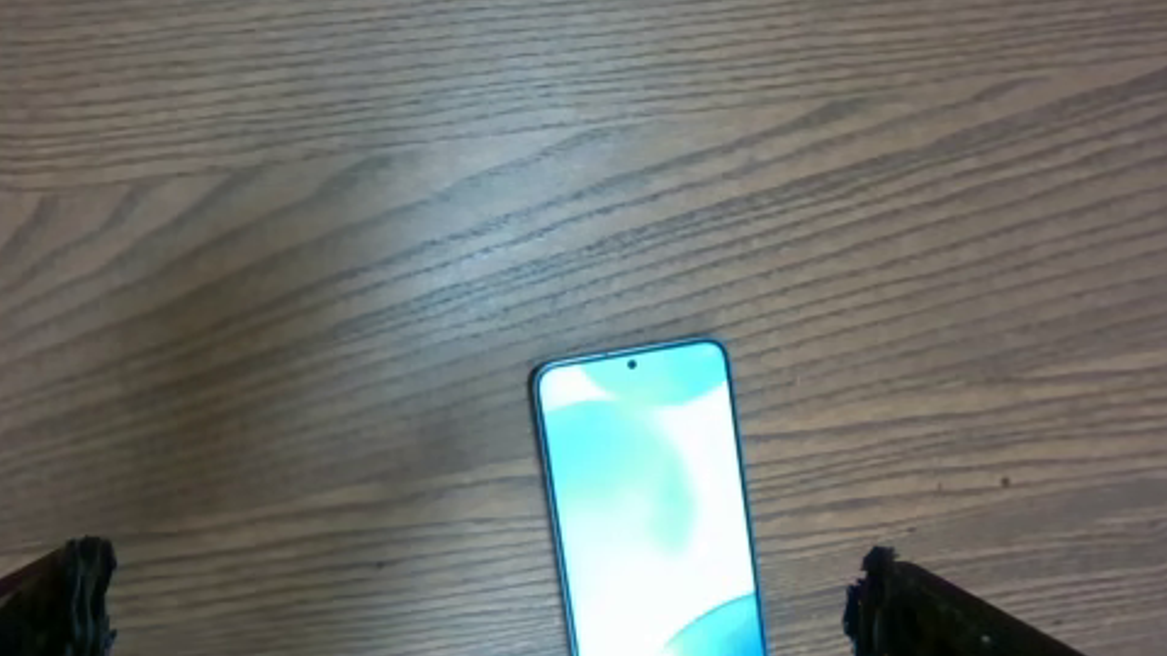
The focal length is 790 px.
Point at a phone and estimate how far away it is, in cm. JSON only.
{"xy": [638, 409], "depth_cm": 29.4}
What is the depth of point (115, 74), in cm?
27.3
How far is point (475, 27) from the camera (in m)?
0.29
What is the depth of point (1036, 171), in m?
0.32
